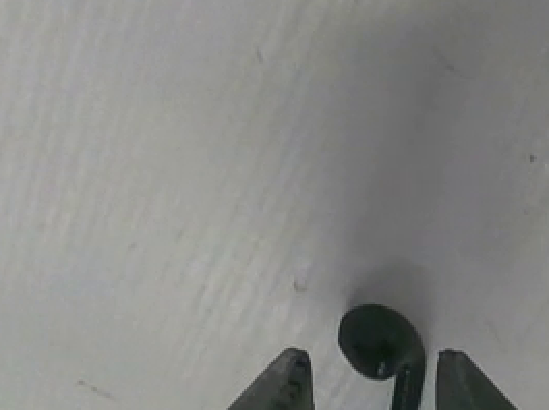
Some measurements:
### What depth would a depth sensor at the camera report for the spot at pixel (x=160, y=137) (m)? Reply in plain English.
The camera sees the spot at pixel (x=160, y=137) at a depth of 0.167 m.

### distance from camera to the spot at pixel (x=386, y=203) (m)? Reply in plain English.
The spot at pixel (x=386, y=203) has a depth from the camera of 0.161 m.

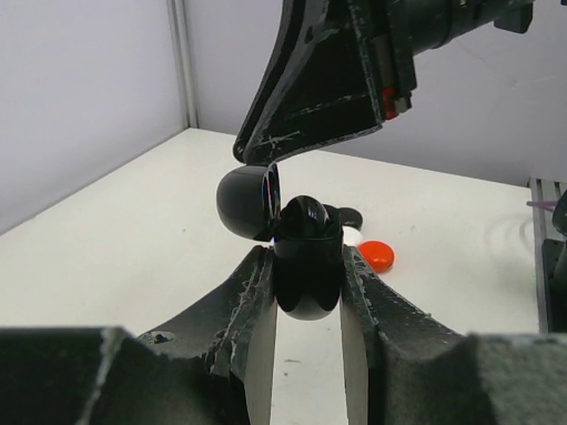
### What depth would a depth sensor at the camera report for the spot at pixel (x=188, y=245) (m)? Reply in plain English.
The camera sees the spot at pixel (x=188, y=245) at a depth of 0.605 m.

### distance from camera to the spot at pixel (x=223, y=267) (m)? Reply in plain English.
The spot at pixel (x=223, y=267) has a depth from the camera of 0.564 m.

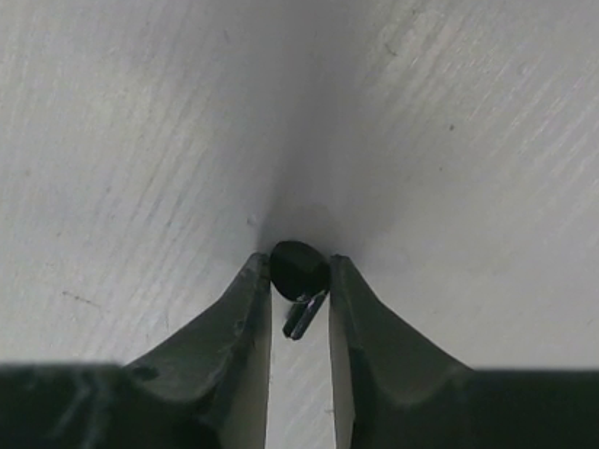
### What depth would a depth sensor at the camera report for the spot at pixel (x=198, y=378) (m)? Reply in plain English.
The camera sees the spot at pixel (x=198, y=378) at a depth of 0.073 m.

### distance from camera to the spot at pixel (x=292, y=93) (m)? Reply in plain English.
The spot at pixel (x=292, y=93) has a depth from the camera of 0.127 m.

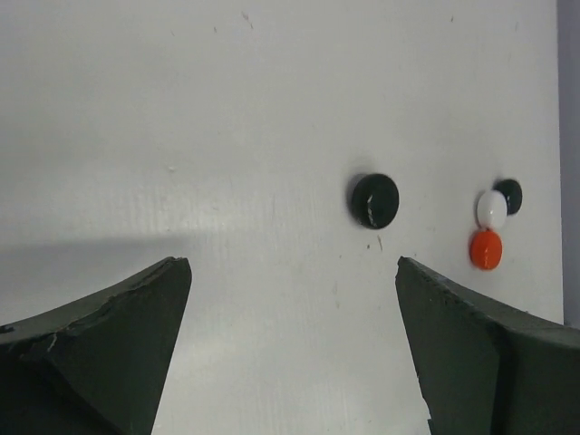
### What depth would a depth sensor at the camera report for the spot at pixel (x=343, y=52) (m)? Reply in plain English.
The camera sees the spot at pixel (x=343, y=52) at a depth of 0.301 m.

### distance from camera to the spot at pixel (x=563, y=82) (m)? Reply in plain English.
The spot at pixel (x=563, y=82) has a depth from the camera of 0.625 m.

